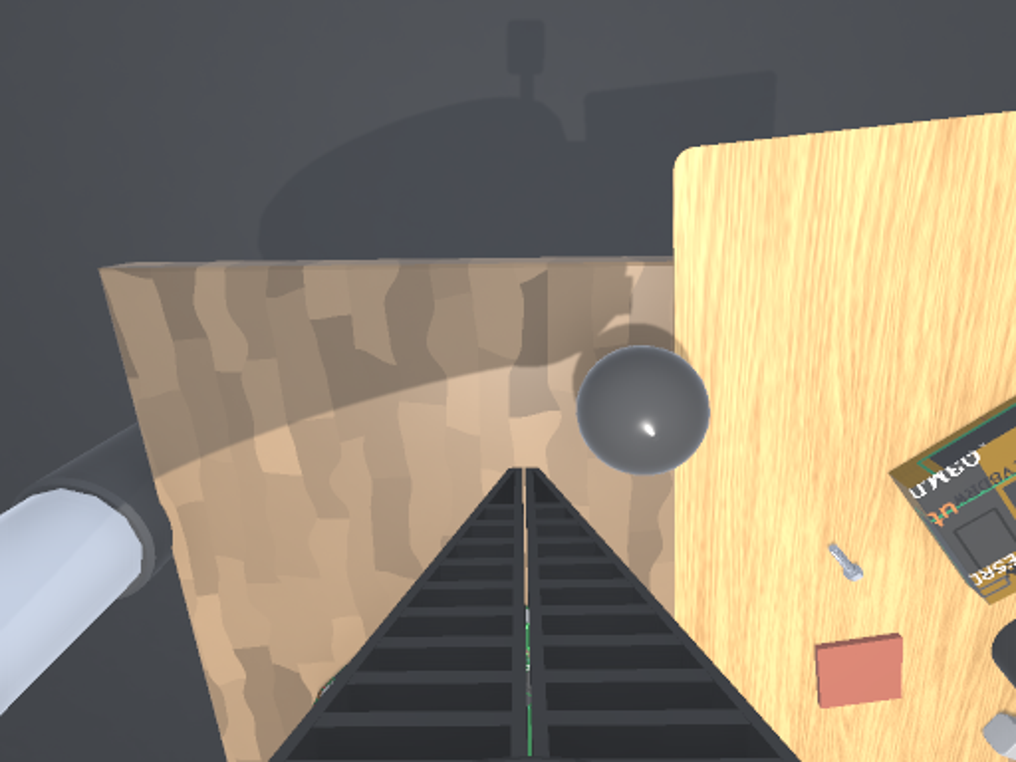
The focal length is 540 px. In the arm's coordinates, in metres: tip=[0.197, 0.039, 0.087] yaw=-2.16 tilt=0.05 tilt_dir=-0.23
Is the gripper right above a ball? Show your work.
Ball: at (643, 409)
Spot straight below the gripper: (526, 347)
Offset right in the image ≈ 0.052 m
Offset up in the image ≈ -0.012 m
Image right, in the arm's axes = (cos(yaw), sin(yaw)) = (cos(-2.16), sin(-2.16)) = (-0.556, -0.831)
Image up, in the arm's axes = (-sin(yaw), cos(yaw)) = (0.831, -0.556)
Move = offset right × image right + offset up × image up = 0.052 × (-0.556, -0.831) + (-0.012) × (0.831, -0.556) = (-0.039, -0.037) m
Goal = tip + move = (0.197, 0.039) + (-0.039, -0.037) = (0.158, 0.002) m
Distance to move = √((-0.039)² + (-0.037)²) = 0.054 m
Lined up (within 0.02 m)? 0.054 ≥ 0.02, so no
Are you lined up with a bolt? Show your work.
Bolt: at (846, 564)
Spot straight below the gripper: (526, 347)
Offset right in the image ≈ 0.193 m
Offset up in the image ≈ -0.139 m
Image right, in the arm's axes = (cos(yaw), sin(yaw)) = (cos(-2.16), sin(-2.16)) = (-0.556, -0.831)
Image up, in the arm's axes = (-sin(yaw), cos(yaw)) = (0.831, -0.556)
Move = offset right × image right + offset up × image up = 0.193 × (-0.556, -0.831) + (-0.139) × (0.831, -0.556) = (-0.223, -0.083) m
Goal = tip + move = (0.197, 0.039) + (-0.223, -0.083) = (-0.026, -0.044) m
Distance to move = √((-0.223)² + (-0.083)²) = 0.238 m
Lined up (within 0.02 m)? 0.238 ≥ 0.02, so no
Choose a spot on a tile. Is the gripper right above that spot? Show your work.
Tile: at (860, 669)
Spot straight below the gripper: (526, 347)
Offset right in the image ≈ 0.218 m
Offset up in the image ≈ -0.226 m
Image right, in the arm's axes = (cos(yaw), sin(yaw)) = (cos(-2.16), sin(-2.16)) = (-0.556, -0.831)
Image up, in the arm's axes = (-sin(yaw), cos(yaw)) = (0.831, -0.556)
Move = offset right × image right + offset up × image up = 0.218 × (-0.556, -0.831) + (-0.226) × (0.831, -0.556) = (-0.309, -0.056) m
Goal = tip + move = (0.197, 0.039) + (-0.309, -0.056) = (-0.112, -0.017) m
Distance to move = √((-0.309)² + (-0.056)²) = 0.314 m
Lined up (within 0.02 m)? 0.314 ≥ 0.02, so no
